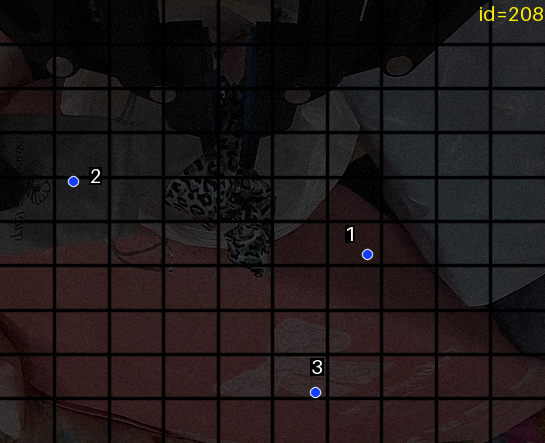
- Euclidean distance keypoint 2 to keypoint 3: 52.4 centimetres
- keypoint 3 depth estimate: 52.1 centimetres
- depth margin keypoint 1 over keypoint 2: 31.7 centimetres
